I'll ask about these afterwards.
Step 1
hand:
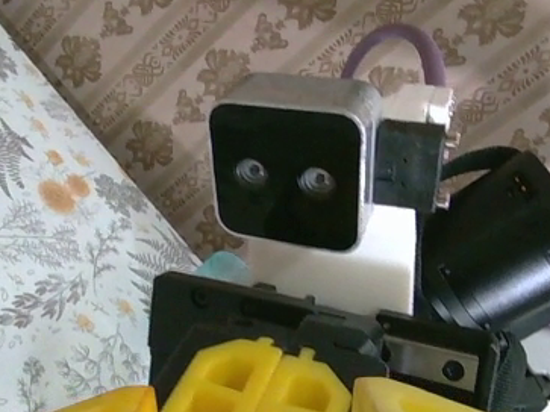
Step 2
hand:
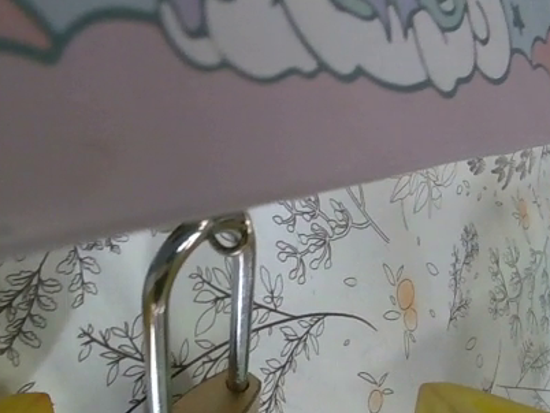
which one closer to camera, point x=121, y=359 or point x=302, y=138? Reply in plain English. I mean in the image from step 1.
Depth-wise, of point x=121, y=359 and point x=302, y=138, the nearer is point x=302, y=138.
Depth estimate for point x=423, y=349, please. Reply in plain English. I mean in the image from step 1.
In camera coordinates, point x=423, y=349 has a depth of 17.0 centimetres.
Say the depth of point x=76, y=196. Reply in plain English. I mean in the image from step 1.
In camera coordinates, point x=76, y=196 has a depth of 60.8 centimetres.
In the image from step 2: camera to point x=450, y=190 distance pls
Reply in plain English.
The camera depth at point x=450, y=190 is 24.3 centimetres.
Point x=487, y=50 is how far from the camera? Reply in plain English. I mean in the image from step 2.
As far as I can tell, point x=487, y=50 is 8.3 centimetres from the camera.
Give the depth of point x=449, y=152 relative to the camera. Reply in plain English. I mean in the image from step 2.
From the lens, point x=449, y=152 is about 6.9 centimetres away.
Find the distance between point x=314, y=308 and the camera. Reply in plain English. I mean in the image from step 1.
From the lens, point x=314, y=308 is about 17.2 centimetres away.
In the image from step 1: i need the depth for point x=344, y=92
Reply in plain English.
The depth of point x=344, y=92 is 15.0 centimetres.
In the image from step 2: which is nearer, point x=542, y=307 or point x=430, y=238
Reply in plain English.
Of point x=542, y=307 and point x=430, y=238, nearest the camera position is point x=430, y=238.
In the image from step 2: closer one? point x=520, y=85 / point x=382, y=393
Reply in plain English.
Looking at point x=520, y=85 and point x=382, y=393, what sits nearer the lens is point x=520, y=85.
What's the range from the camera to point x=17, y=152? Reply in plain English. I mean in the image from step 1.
As far as I can tell, point x=17, y=152 is 57.7 centimetres from the camera.
